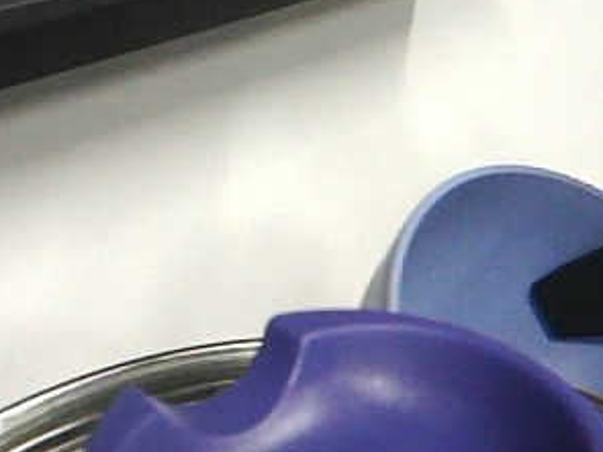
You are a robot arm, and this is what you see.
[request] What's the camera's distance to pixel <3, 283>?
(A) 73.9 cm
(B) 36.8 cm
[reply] (B)
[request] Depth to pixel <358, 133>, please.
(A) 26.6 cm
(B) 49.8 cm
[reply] (B)
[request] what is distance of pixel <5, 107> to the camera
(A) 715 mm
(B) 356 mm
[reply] (B)
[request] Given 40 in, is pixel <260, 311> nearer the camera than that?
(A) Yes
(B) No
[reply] (A)
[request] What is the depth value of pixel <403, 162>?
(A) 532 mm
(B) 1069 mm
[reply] (A)
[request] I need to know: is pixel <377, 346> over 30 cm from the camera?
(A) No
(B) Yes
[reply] (A)
